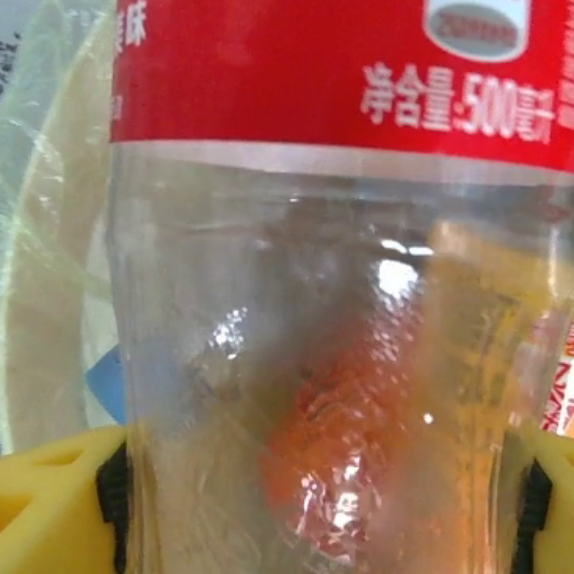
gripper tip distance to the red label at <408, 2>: 6.8 centimeters
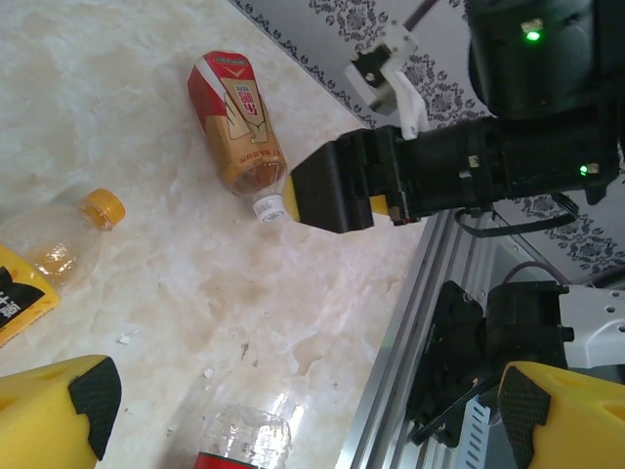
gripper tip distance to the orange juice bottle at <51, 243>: 25.1 centimeters
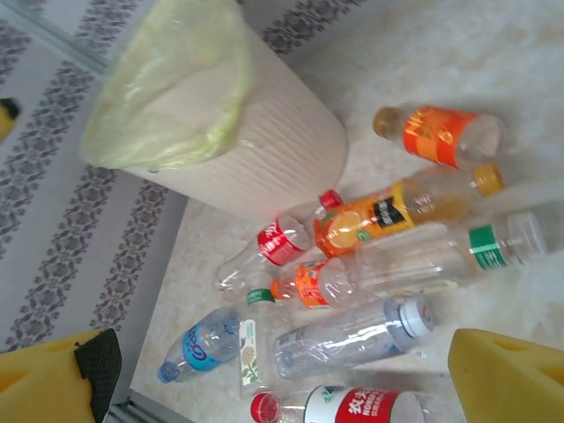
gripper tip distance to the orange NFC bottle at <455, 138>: 30.6 centimeters
